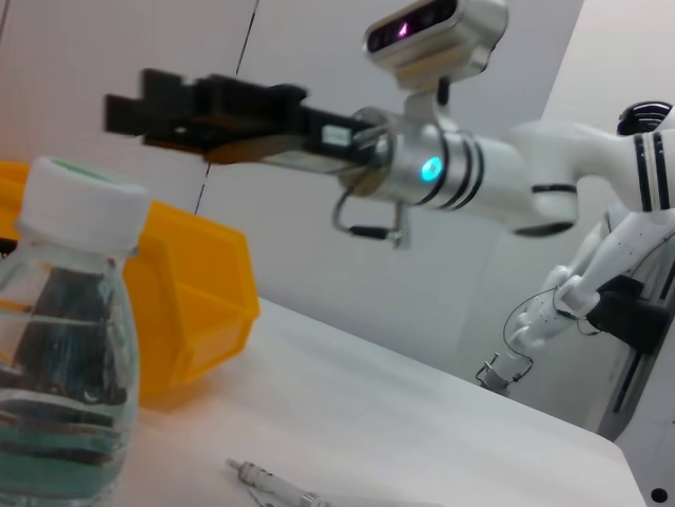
Check: pixel [349, 320] nearer than 60 in to camera? Write 1 for yes and 0 for no.
1
At which pixel can you see a bottle, and how far away, in inches?
[64, 350], 7 in
Guess how far the pen is from the lens.
around 15 in
does pixel [143, 284] exceed 6.7 in in distance from the camera
Write 1 for yes and 0 for no.
1
